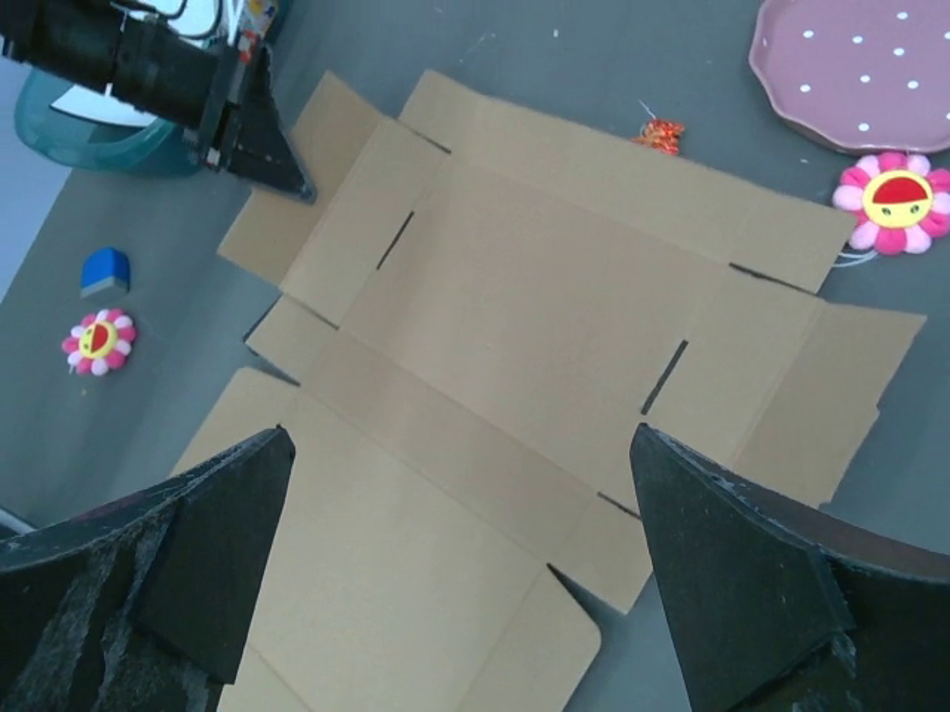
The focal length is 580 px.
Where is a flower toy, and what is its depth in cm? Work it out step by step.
Location: (898, 199)
Endpoints: (891, 153), (891, 254)
Size in the image = 254 − 153 = 101 px
True size ≈ 6.8 cm
Depth = focal length × true size ÷ size in the image = 580 × 6.8 ÷ 101 = 39.0 cm
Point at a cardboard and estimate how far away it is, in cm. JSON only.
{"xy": [515, 282], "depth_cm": 46.4}
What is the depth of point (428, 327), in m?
0.477
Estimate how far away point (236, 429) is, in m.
0.502
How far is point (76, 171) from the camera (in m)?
0.697
